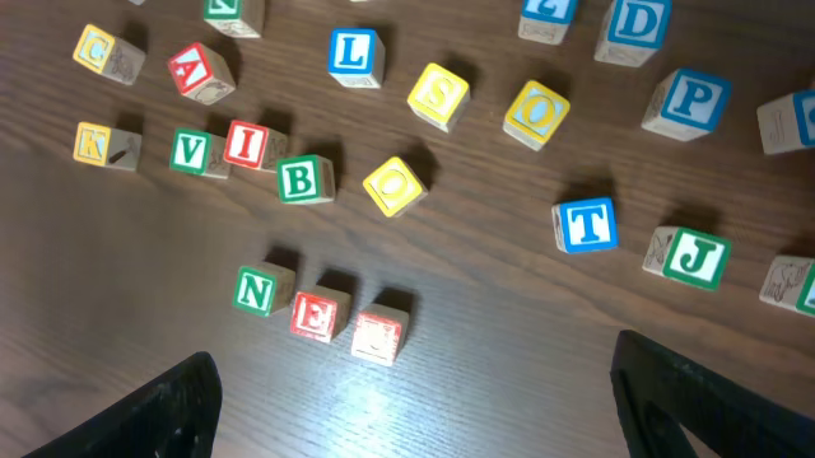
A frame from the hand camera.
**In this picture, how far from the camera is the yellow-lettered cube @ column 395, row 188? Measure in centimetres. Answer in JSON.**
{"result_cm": 26.8}

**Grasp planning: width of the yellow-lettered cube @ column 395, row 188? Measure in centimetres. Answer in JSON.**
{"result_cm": 3.1}

